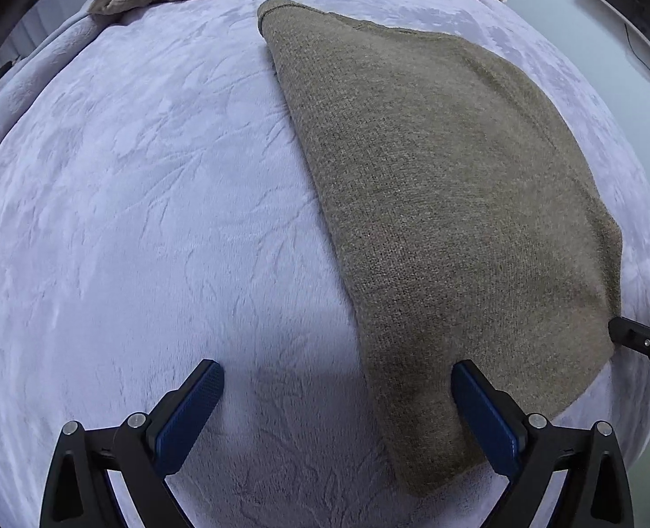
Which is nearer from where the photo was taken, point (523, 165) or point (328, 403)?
point (328, 403)

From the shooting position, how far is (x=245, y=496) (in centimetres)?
8.8

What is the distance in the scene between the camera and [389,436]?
96mm

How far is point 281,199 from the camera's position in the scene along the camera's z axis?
0.13 metres

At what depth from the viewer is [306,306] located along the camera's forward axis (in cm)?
11.7

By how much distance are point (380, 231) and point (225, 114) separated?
0.12m

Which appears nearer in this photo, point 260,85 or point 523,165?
point 523,165

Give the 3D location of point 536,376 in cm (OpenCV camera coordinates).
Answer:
(10.7, 5.5, 10.0)

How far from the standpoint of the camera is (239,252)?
0.12m

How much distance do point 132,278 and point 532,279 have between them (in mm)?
206

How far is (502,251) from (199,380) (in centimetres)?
14.5

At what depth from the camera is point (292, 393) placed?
10.5 centimetres

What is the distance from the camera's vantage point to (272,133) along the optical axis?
0.14 metres

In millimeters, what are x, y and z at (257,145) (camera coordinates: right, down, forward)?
(-38, -67, 142)

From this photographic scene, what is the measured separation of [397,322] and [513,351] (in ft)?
0.21

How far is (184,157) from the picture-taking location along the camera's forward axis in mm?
138

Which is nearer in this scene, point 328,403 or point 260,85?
point 328,403

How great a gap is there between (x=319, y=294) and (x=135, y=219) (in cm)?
11.0

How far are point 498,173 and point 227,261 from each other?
151mm

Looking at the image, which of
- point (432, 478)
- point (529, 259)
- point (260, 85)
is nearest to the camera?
point (432, 478)

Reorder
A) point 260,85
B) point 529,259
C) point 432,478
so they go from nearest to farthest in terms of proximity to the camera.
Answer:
point 432,478
point 529,259
point 260,85

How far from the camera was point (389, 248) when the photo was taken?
0.11 m

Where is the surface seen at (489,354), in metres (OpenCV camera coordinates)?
(0.074, 0.040, 0.102)
